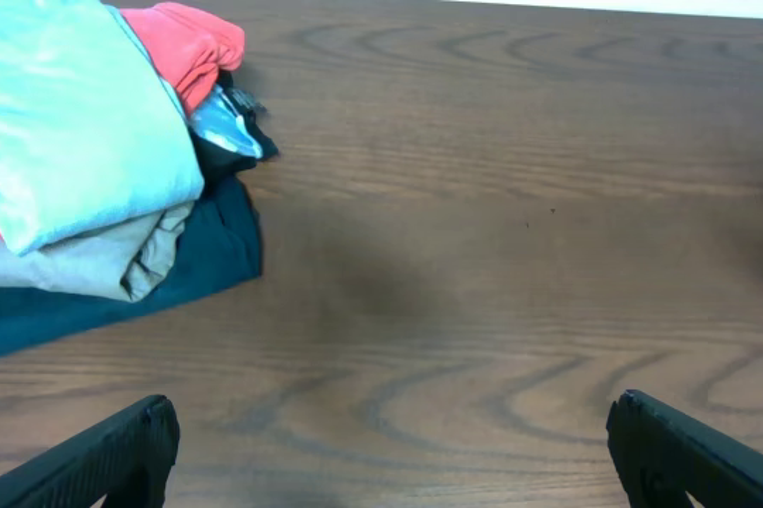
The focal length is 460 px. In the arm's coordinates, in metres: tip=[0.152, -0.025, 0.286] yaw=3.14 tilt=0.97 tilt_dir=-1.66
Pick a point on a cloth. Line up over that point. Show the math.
Cloth: pixel (57, 103)
Spot straight below the gripper: (345, 484)
Gap right in the picture ~ -0.219 m
Gap up in the picture ~ 0.231 m
Picture right, in the arm's axes = (cos(yaw), sin(yaw)) = (cos(3.14), sin(3.14)) = (-1.000, 0.002)
Picture up, in the arm's axes = (-sin(yaw), cos(yaw)) = (-0.002, -1.000)
Move = gap right * picture right + gap up * picture up = -0.219 * (-1.000, 0.002) + 0.231 * (-0.002, -1.000) = (0.219, -0.231) m
New position = tip + move = (0.152, -0.025) + (0.219, -0.231) = (0.371, -0.256) m
Length of the move = sqrt(0.219**2 + (-0.231)**2) = 0.318 m
Lined up to begin with (within 0.02 m)? 0.318 >= 0.02, so no
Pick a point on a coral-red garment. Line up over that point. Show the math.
Coral-red garment: pixel (191, 41)
Spot straight below the gripper: (345, 484)
Gap right in the picture ~ -0.158 m
Gap up in the picture ~ 0.342 m
Picture right, in the arm's axes = (cos(yaw), sin(yaw)) = (cos(3.14), sin(3.14)) = (-1.000, 0.002)
Picture up, in the arm's axes = (-sin(yaw), cos(yaw)) = (-0.002, -1.000)
Move = gap right * picture right + gap up * picture up = -0.158 * (-1.000, 0.002) + 0.342 * (-0.002, -1.000) = (0.157, -0.342) m
New position = tip + move = (0.152, -0.025) + (0.157, -0.342) = (0.309, -0.367) m
Length of the move = sqrt(0.157**2 + (-0.342)**2) = 0.376 m
Lined up to begin with (within 0.02 m)? 0.376 >= 0.02, so no
